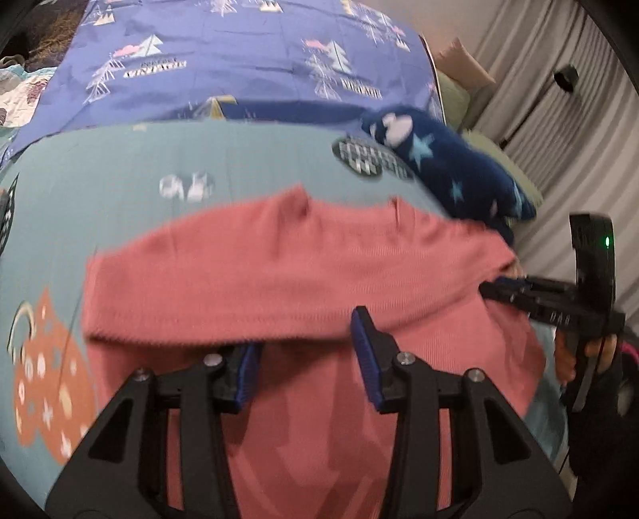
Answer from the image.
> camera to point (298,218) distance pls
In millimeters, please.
About 185mm.
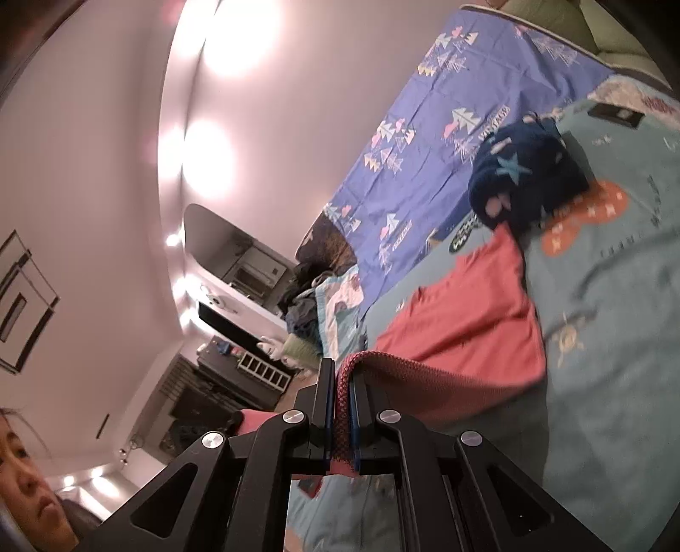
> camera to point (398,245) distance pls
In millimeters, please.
About 1055mm.
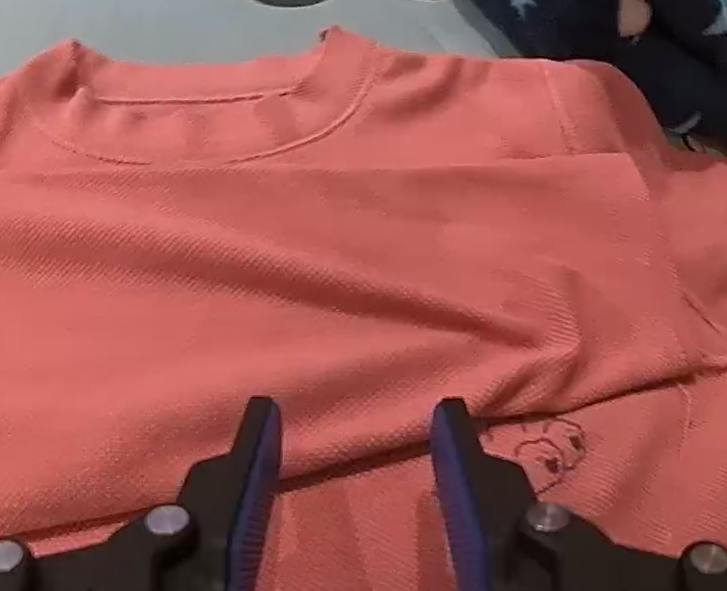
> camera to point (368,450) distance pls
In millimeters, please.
About 140mm.
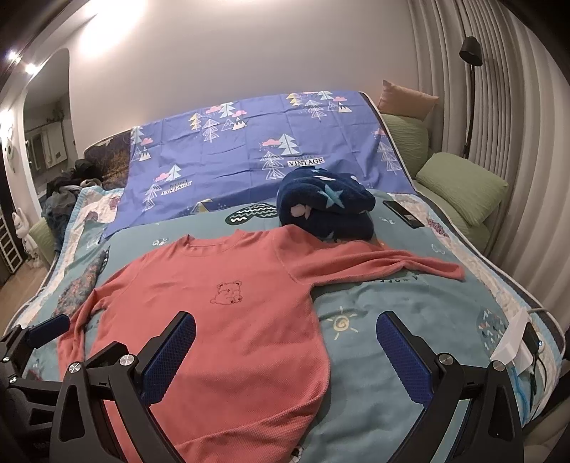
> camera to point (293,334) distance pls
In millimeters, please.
About 257mm.
